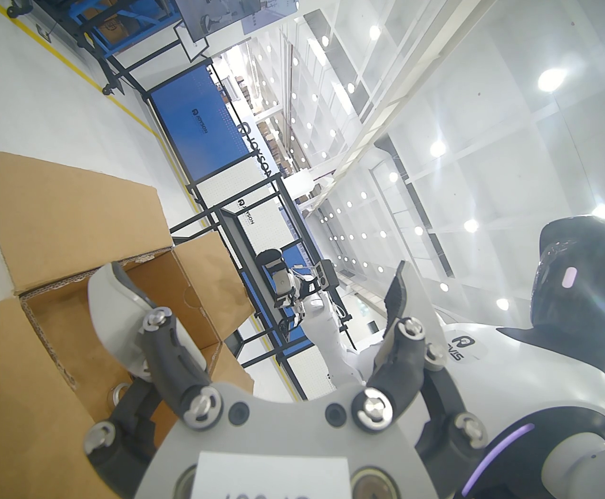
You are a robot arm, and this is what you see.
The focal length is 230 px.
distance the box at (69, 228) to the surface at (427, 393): 32cm
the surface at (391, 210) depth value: 669cm
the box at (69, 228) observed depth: 21cm
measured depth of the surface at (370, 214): 728cm
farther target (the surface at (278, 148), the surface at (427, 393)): the surface at (278, 148)
